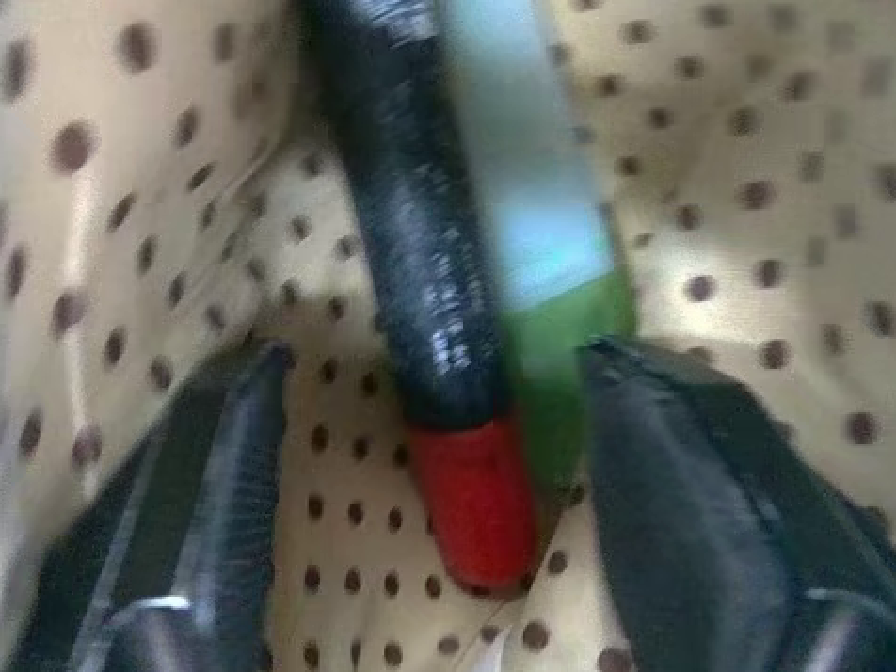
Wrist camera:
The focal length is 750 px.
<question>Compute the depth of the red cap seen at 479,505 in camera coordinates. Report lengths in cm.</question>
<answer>11.0 centimeters</answer>
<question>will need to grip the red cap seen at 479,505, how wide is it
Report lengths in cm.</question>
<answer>1.5 centimeters</answer>
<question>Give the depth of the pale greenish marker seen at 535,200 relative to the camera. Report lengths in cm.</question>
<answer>11.3 centimeters</answer>
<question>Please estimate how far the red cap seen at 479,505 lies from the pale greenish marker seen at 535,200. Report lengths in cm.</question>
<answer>4.7 centimeters</answer>
